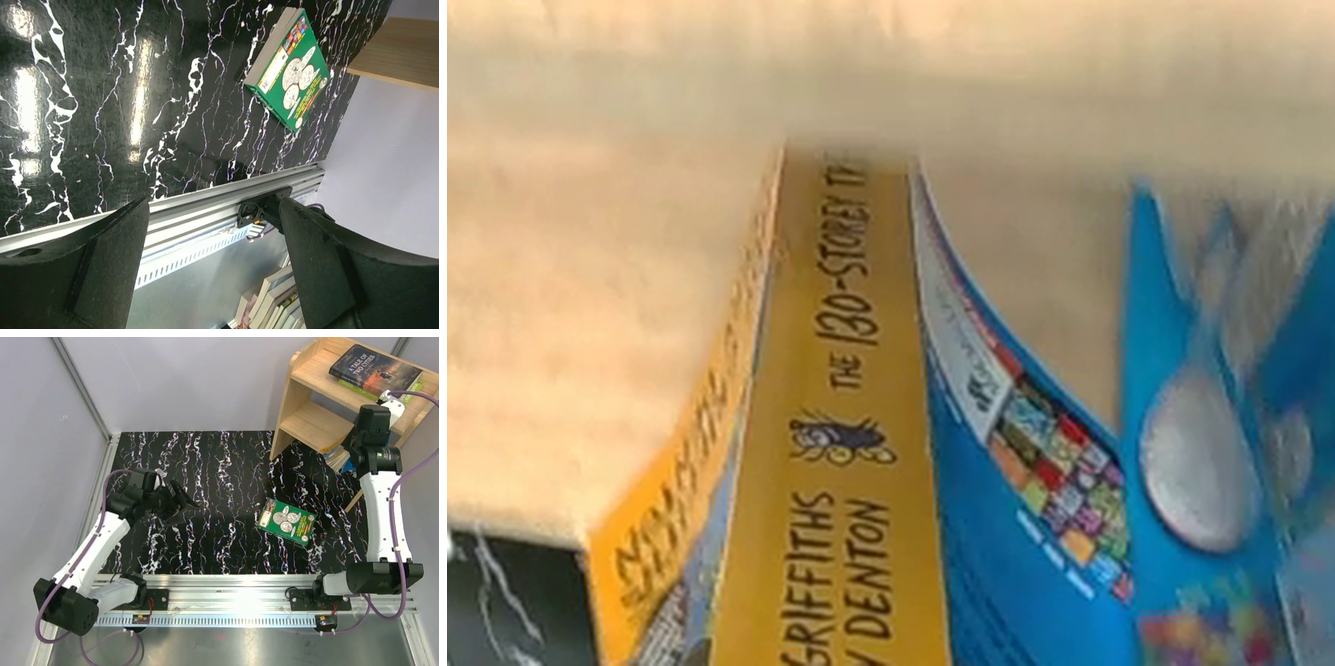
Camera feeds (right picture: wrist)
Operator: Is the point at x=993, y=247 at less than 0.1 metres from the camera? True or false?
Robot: false
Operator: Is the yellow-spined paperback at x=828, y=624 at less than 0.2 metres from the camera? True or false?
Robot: true
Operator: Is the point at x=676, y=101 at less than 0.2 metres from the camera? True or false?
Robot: true
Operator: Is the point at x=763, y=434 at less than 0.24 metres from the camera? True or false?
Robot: true
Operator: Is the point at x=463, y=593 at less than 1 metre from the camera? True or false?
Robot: true
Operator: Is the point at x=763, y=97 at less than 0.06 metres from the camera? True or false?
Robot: false
